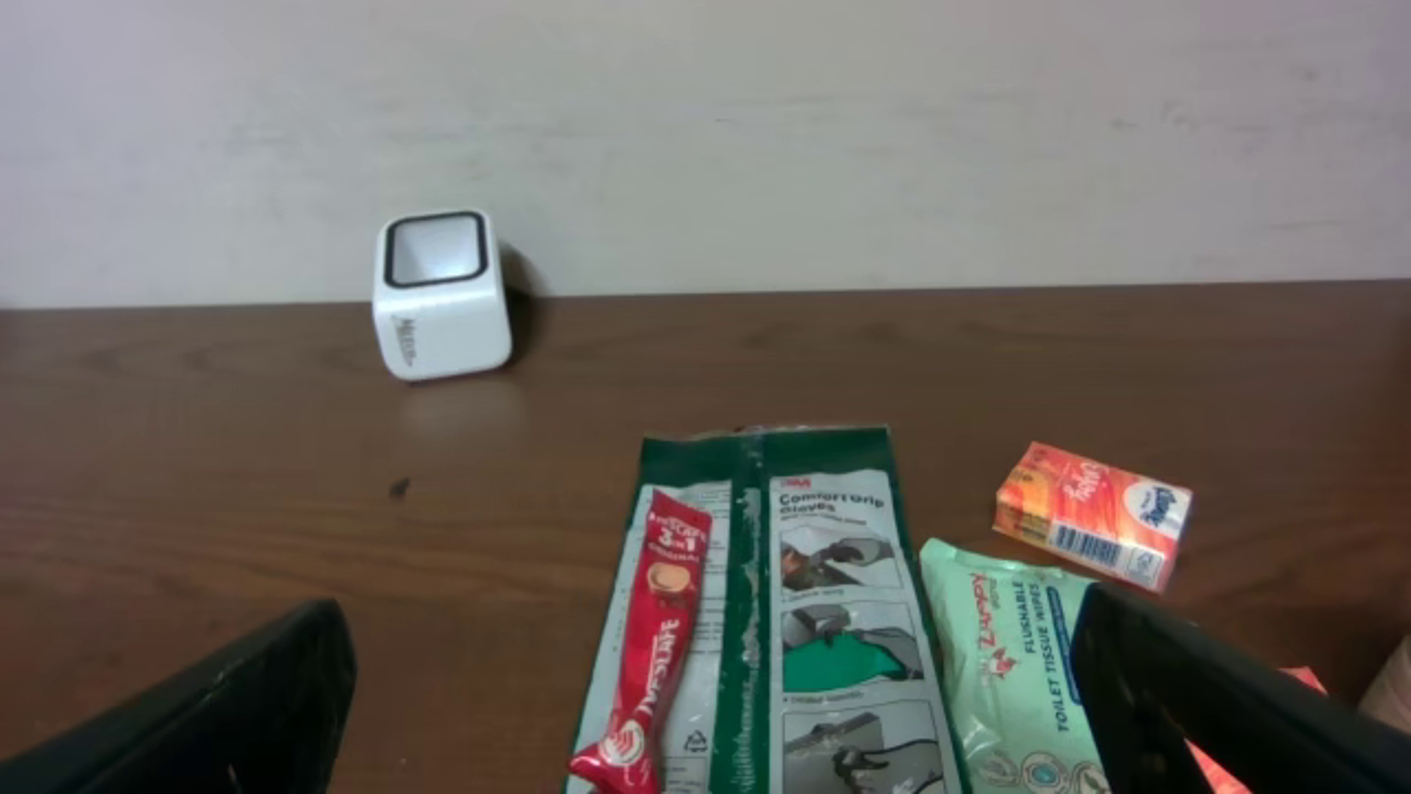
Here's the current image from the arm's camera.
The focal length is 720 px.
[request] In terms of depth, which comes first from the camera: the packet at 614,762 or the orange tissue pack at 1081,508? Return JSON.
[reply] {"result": "packet"}
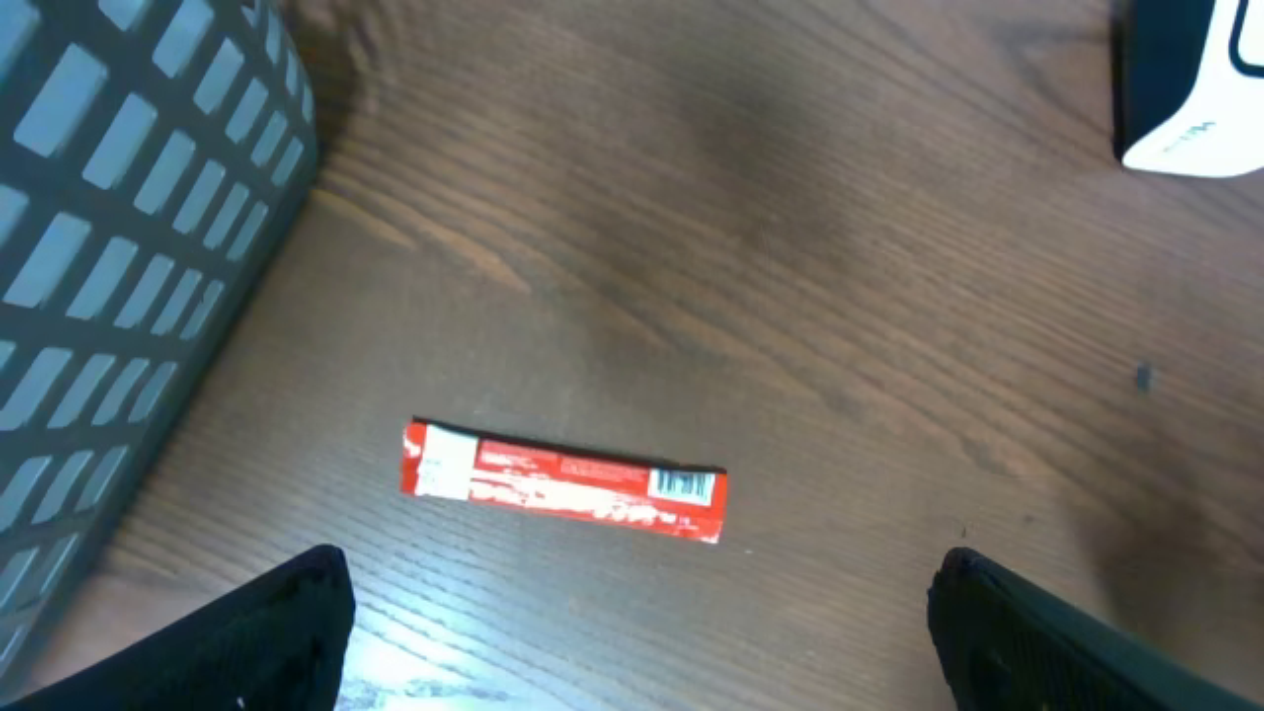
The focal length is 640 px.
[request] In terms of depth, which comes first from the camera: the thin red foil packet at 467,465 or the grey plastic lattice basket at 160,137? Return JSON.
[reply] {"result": "grey plastic lattice basket"}
